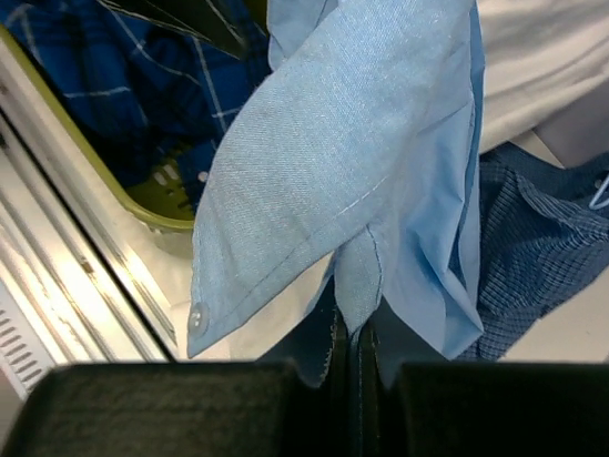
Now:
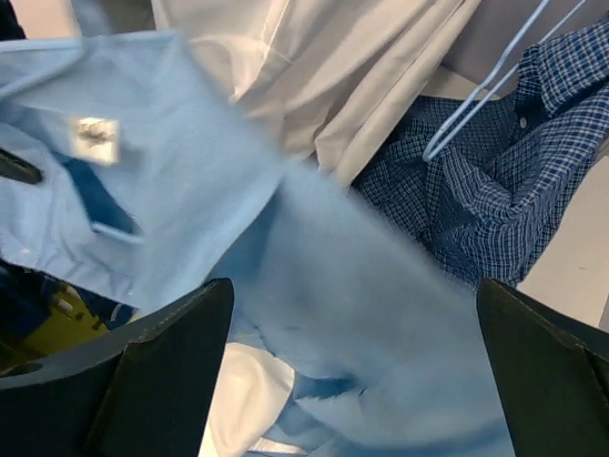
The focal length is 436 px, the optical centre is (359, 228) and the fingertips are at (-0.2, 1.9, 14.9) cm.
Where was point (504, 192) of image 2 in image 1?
[604, 216]
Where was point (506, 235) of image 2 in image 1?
[590, 253]
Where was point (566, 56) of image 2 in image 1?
out of view
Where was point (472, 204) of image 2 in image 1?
[568, 220]
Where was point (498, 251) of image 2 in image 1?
[576, 265]
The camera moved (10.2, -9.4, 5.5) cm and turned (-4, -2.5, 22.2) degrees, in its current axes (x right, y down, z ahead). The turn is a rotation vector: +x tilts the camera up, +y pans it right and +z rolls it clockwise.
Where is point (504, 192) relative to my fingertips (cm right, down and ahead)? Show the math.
In image 1: (604, 216)
Lens distortion: small
Without the rotation = (604, 216) rotated by (4, 2.5, -22.2) degrees = (603, 86)
Shift in y = 86 - 192 = -106 px
Pixels from centre = 86 - 228 = -142 px
Depth = (focal length * move down - pixels from centre * move ahead) / shift = (436 * (-9.4) - (-142) * 5.5) / (-106) = (-4098.4 - (-781)) / (-106) = -3317.4 / (-106) = 31.3 cm
Right of the camera = (x - centre x) * depth / focal length = (504 - 359) * 31.3 / 436 = 10.4 cm
Down from the camera = (y - centre y) * depth / focal length = (192 - 228) * 31.3 / 436 = -2.6 cm
From the fingertips = (right, down, depth) - fingertips = (10.4, -2.6, 31.3) - (-0.2, 1.9, 14.9) = (10.6, -4.5, 16.4) cm
Between the fingers? no
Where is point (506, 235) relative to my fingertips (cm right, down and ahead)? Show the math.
In image 1: (590, 253)
Lens distortion: small
Without the rotation = (590, 253) rotated by (4, 2.5, -22.2) degrees = (602, 128)
Shift in y = 128 - 235 = -107 px
Pixels from centre = 128 - 228 = -100 px
Depth = (focal length * move down - pixels from centre * move ahead) / shift = (436 * (-9.4) - (-100) * 5.5) / (-107) = (-4098.4 - (-550)) / (-107) = -3548.4 / (-107) = 33.2 cm
Right of the camera = (x - centre x) * depth / focal length = (506 - 359) * 33.2 / 436 = 11.2 cm
Down from the camera = (y - centre y) * depth / focal length = (235 - 228) * 33.2 / 436 = 0.5 cm
From the fingertips = (right, down, depth) - fingertips = (11.2, 0.5, 33.2) - (-0.2, 1.9, 14.9) = (11.4, -1.4, 18.3) cm
Between the fingers? no
